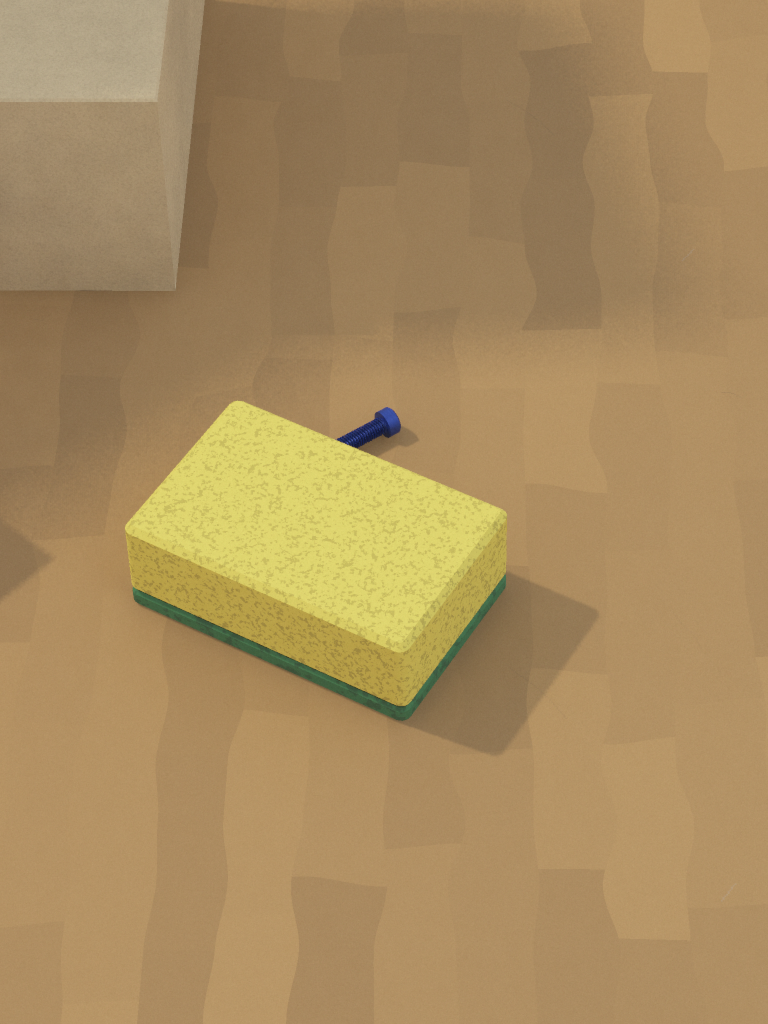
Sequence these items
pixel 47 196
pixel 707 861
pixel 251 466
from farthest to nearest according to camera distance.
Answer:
1. pixel 47 196
2. pixel 251 466
3. pixel 707 861

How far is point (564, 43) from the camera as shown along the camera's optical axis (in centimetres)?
111.9

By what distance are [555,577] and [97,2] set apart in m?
0.249

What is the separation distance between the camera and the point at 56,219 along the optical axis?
3.310ft

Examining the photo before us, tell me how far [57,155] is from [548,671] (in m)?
0.238

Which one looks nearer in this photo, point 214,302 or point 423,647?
point 423,647

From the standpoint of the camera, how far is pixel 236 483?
36.39 inches

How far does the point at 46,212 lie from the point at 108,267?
0.031 m

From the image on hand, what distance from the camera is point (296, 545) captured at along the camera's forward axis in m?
0.907

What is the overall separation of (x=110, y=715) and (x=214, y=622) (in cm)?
4.3

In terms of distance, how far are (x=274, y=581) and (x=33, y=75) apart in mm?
199

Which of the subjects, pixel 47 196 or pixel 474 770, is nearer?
pixel 474 770

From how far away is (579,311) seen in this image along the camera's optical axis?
102.3 centimetres

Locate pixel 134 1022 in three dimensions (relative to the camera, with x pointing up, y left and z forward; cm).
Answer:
(-14.1, 6.9, 83.6)

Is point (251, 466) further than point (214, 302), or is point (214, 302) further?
point (214, 302)

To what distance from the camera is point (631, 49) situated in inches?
43.93

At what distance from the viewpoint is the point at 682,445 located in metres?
0.980

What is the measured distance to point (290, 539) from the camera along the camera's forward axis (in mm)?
908

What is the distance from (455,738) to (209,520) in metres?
0.100

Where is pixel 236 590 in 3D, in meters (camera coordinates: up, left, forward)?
(-0.023, 0.044, 0.903)

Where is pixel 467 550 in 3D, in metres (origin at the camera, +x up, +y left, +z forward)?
(-0.012, -0.025, 0.904)

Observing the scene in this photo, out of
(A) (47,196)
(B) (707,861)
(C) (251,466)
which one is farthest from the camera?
(A) (47,196)

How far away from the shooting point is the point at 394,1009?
32.96 inches
